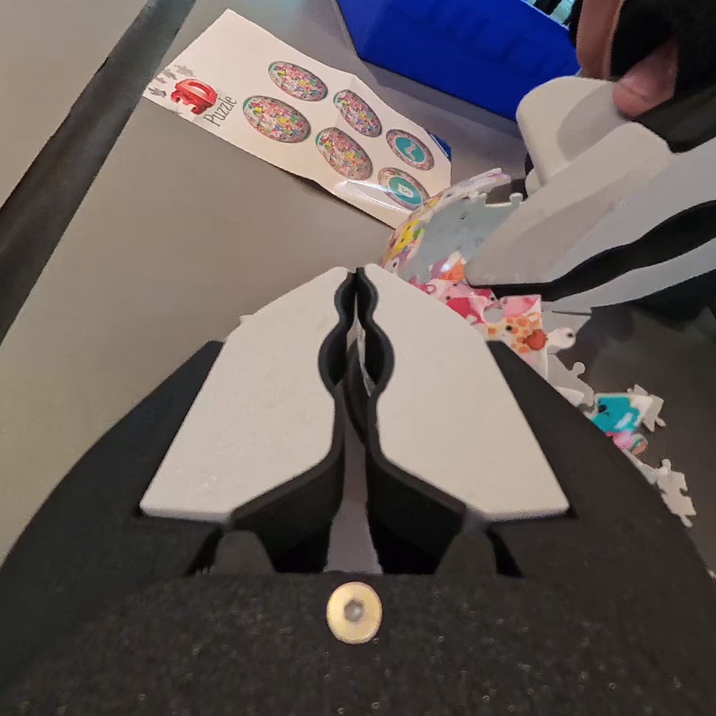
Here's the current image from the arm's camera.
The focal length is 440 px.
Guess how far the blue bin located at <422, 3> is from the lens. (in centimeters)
Depth: 33.2 centimeters.

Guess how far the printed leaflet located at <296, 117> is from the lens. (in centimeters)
Depth: 28.7 centimeters.

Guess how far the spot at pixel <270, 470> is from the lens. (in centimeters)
Depth: 7.1 centimeters.

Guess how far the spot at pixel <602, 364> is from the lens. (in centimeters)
Depth: 32.6 centimeters.

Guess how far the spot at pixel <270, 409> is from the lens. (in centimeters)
Depth: 8.1 centimeters.

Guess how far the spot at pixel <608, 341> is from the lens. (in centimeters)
Depth: 34.6 centimeters.

